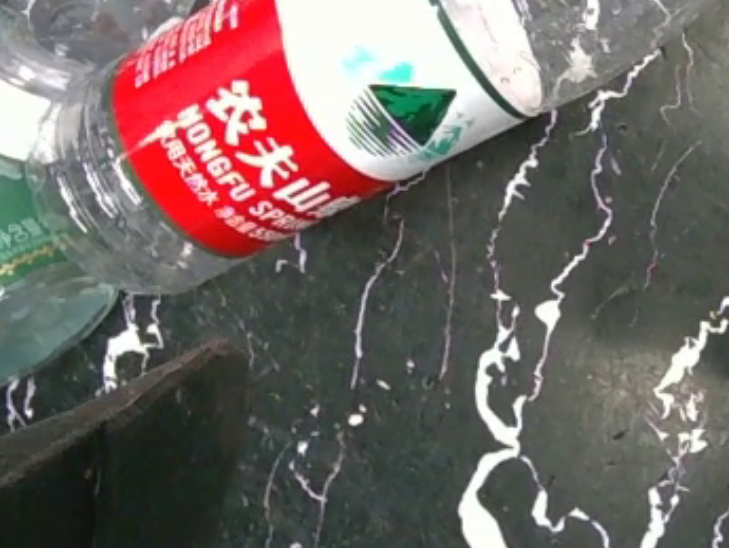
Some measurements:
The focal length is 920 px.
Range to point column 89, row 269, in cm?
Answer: 25.4 centimeters.
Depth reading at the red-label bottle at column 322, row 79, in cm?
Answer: 21.1 centimeters.
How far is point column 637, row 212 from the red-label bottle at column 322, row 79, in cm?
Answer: 9.2 centimeters.
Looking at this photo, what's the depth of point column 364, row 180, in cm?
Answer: 23.0 centimeters.
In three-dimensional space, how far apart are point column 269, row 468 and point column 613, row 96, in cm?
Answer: 16.0 centimeters.
